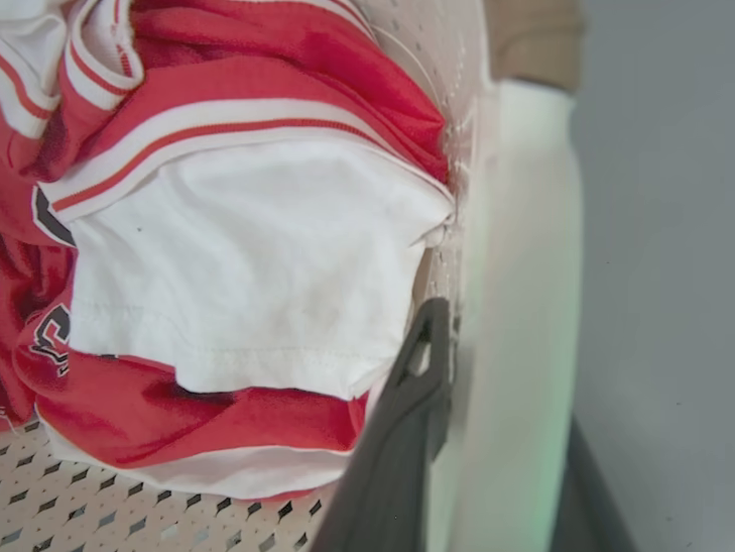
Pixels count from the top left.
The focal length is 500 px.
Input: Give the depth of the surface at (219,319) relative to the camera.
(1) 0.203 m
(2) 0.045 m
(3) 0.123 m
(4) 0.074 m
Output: 1
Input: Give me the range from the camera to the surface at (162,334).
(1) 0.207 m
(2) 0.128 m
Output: 1
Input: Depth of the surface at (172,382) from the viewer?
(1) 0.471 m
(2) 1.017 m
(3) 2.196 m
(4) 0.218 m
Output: 4
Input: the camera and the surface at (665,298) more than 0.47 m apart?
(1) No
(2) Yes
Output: 1
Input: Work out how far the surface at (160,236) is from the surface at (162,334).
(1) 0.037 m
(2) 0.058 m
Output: 1
